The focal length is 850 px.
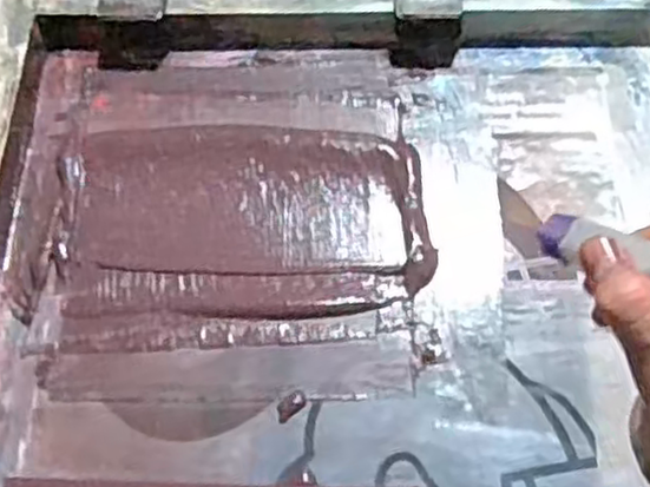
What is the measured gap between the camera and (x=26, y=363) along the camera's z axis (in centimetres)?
59.2

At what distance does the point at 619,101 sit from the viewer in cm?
65.1

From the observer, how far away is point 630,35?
2.218ft

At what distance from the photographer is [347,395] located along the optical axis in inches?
22.46

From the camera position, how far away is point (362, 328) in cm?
58.7

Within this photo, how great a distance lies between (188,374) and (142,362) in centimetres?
3.5

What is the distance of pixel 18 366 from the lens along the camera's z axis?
1.944ft

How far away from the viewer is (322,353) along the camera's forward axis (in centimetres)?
58.3

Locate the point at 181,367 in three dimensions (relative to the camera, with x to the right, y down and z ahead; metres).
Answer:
(-0.097, 0.085, 0.581)

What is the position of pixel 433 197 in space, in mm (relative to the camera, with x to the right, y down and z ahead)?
(81, -34, 626)

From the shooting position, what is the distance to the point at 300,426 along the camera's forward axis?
563 mm

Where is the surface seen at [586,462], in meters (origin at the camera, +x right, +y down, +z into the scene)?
(0.171, 0.143, 0.543)

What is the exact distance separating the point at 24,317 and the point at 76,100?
184 millimetres

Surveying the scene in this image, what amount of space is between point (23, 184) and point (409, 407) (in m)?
0.34

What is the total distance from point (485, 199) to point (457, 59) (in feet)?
0.41

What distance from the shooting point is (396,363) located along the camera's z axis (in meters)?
0.57

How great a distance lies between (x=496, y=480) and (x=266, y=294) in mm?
201

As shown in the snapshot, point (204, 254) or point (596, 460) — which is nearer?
point (596, 460)

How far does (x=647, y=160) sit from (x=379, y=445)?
0.29 meters
